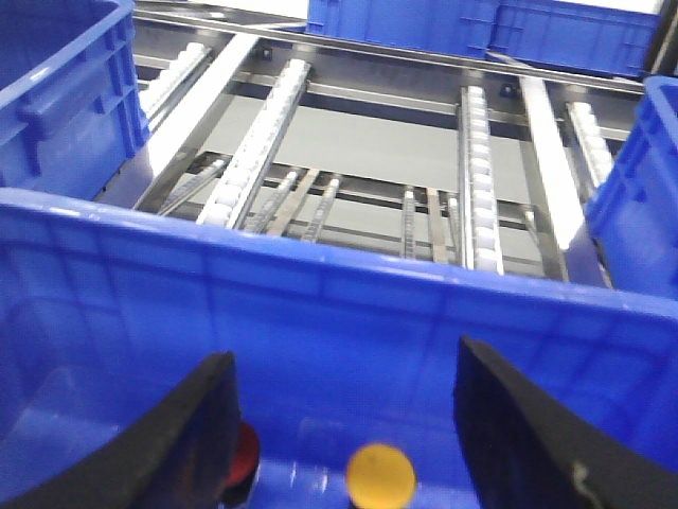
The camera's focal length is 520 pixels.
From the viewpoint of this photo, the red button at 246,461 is 0.286 m away.
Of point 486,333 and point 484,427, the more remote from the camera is point 486,333.
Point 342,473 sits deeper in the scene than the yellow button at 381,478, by 0.072 m.
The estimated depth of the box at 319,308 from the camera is 0.310 m.
